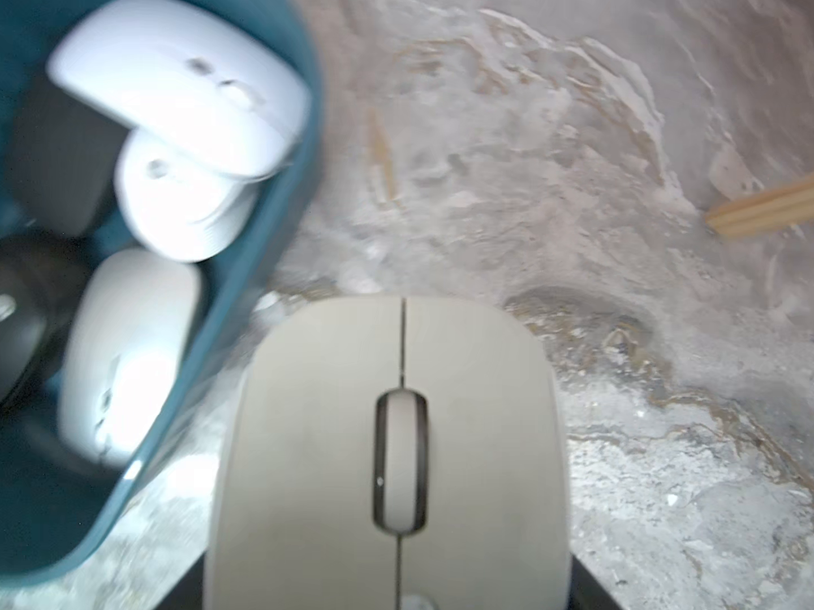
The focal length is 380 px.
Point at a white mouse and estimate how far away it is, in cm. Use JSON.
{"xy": [153, 59], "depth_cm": 15.4}
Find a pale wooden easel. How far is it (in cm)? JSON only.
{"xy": [763, 212], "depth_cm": 17.7}
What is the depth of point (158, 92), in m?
0.152
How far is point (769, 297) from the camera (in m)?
0.203
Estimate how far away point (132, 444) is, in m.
0.187
